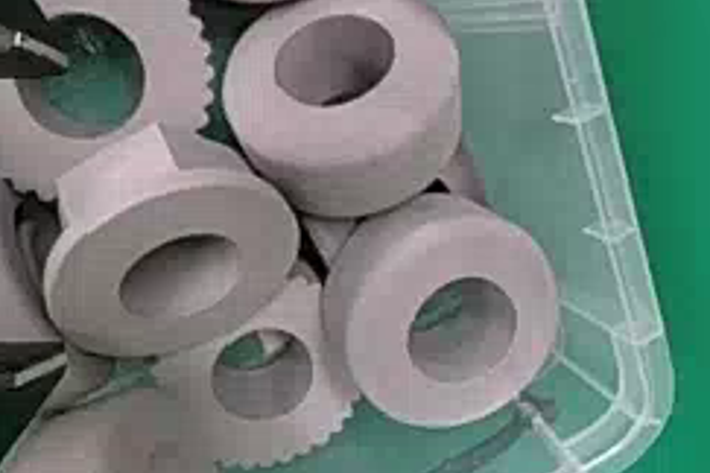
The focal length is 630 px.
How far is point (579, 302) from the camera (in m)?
0.270
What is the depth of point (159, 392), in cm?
27.2
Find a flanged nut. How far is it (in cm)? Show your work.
Location: (162, 302)
Endpoints: (56, 240), (296, 240)
Apparent span = 296 − 56 = 240 px
Physical span ≈ 9.0 cm
Depth = focal length × physical span / apparent span = 630 × 9.0 / 240 = 23.6 cm
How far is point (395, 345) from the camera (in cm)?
26.0
